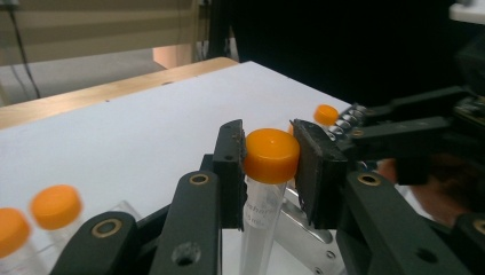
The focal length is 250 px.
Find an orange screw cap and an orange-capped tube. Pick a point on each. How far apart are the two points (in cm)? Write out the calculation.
Orange screw cap: pixel (14, 226), depth ≈ 11.2 cm
Orange-capped tube: pixel (271, 146), depth ≈ 10.0 cm
Gap across the image ≈ 12.1 cm
Depth gap = 11.2 - 10.0 = 1.2 cm
Total distance = √(gap across the image² + depth gap²) = √(12.1² + 1.2²) = 12.2 cm
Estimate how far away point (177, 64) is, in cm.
192.9
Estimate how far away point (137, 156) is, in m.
0.33
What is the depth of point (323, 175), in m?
0.08
